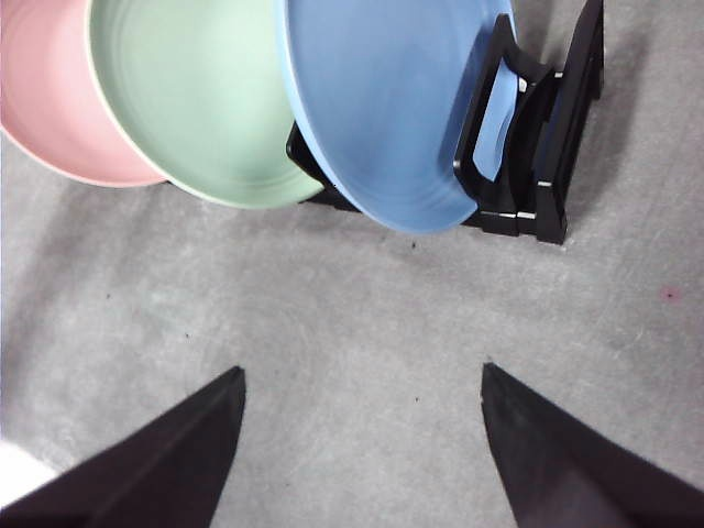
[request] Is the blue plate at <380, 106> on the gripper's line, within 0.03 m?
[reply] no
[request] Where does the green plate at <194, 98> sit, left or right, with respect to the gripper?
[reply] Looks like left.
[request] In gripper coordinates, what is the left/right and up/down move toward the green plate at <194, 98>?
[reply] Move 0.117 m to the left and 0.053 m up.
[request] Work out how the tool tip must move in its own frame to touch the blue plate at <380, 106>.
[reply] In the tool frame, the offset from the fingertips to the blue plate at <380, 106> is 0.010 m to the right, 0.053 m up and 0.186 m forward.
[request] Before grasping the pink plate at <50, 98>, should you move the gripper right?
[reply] no
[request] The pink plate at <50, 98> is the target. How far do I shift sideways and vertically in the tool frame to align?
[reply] To line the gripper up with the pink plate at <50, 98> in its own frame, it should move 0.256 m to the left and 0.050 m up.
